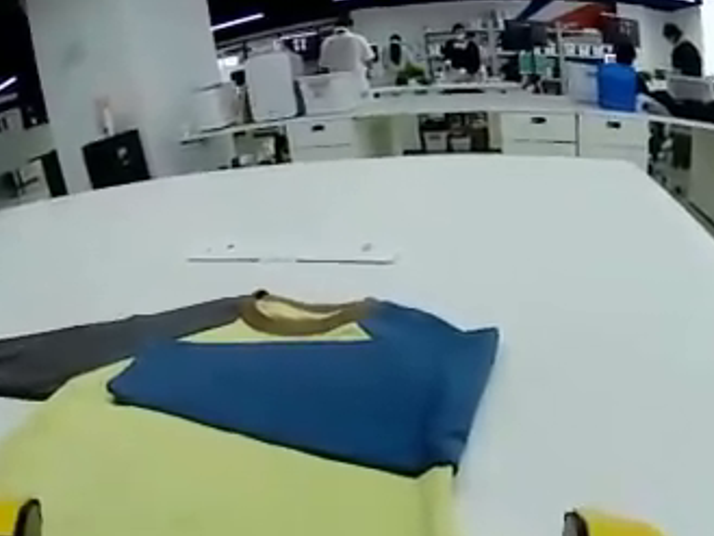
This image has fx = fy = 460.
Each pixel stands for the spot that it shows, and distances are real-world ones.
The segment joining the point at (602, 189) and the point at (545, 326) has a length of 45.8 cm.
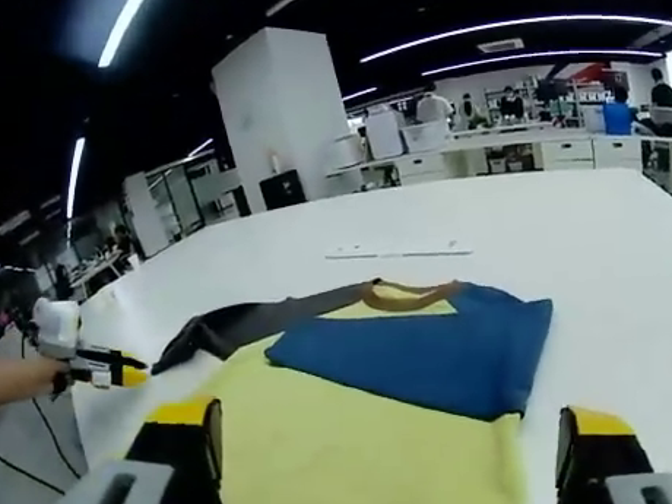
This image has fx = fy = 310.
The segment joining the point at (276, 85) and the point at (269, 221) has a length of 232.0 cm.
